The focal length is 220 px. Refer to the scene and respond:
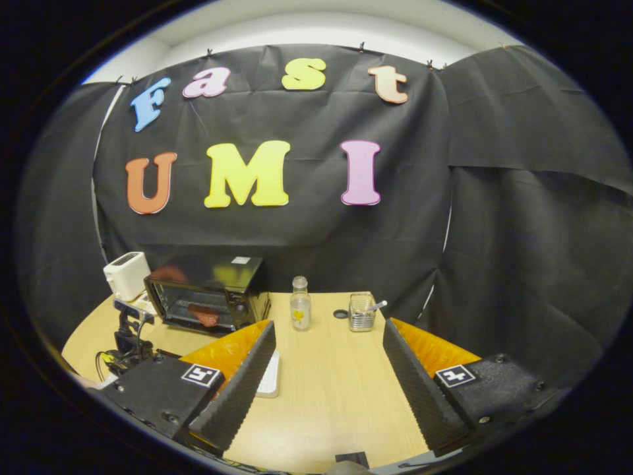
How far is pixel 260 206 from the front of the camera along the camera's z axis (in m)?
0.822

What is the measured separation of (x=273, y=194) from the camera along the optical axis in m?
0.816

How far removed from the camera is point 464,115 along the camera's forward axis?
61.3 centimetres

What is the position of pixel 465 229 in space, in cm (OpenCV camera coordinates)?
(63.7, -4.2, 74.3)

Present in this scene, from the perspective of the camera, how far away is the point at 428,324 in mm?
931

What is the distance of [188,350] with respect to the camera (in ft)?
1.399

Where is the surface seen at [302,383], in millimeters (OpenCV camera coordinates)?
(-38, 376, 373)

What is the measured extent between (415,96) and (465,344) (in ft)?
4.294

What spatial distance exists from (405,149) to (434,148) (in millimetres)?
161

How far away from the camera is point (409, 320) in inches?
38.91

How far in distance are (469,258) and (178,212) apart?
1.267 m

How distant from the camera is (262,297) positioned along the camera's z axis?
1.923 ft

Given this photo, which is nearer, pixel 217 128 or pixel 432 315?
pixel 217 128

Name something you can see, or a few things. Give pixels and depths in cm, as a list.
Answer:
- food (203, 315): 52.3 cm

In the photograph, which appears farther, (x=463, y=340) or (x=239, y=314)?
(x=463, y=340)

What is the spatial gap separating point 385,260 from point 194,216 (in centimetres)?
86.2

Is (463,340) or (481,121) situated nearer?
(481,121)

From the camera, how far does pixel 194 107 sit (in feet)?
2.219
